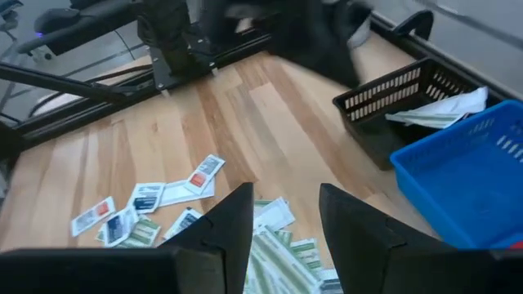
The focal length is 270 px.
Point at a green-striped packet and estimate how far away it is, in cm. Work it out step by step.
Position in the image: (298, 281)
Edge pixels: (271, 275), (292, 254)
Size in pixels = √((292 - 271)² + (275 - 254)²) = 30 px
Real size ≈ 3.2 cm
Distance = focal length · real size / size in pixels = 270 · 3.2 / 30 = 28.8 cm
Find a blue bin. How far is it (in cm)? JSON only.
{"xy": [460, 167], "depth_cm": 30.4}
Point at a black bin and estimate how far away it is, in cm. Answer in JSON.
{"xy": [423, 82], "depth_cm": 37.1}
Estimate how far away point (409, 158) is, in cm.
28.1
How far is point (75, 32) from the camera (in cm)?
71.0
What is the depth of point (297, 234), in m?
0.301
